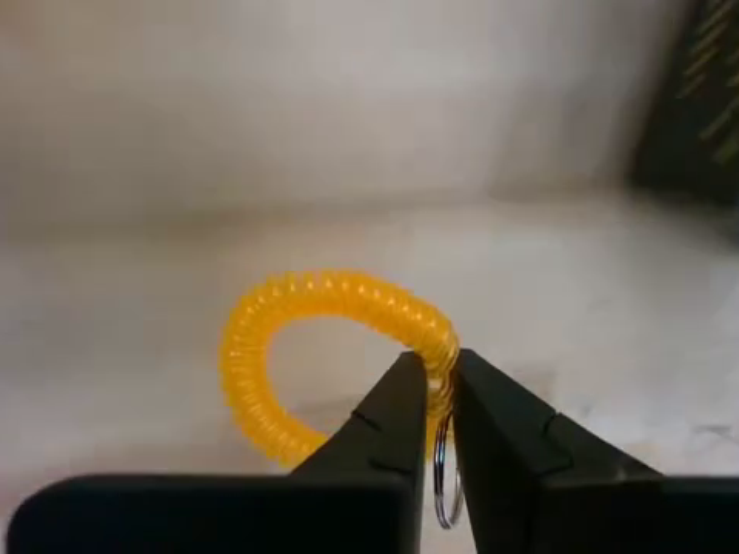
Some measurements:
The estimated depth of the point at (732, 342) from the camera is 192mm.
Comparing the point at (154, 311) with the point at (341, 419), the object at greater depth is the point at (341, 419).
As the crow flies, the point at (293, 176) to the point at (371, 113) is 26mm.
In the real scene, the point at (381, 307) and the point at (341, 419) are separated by 58mm, point to point.
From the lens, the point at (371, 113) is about 130mm away.
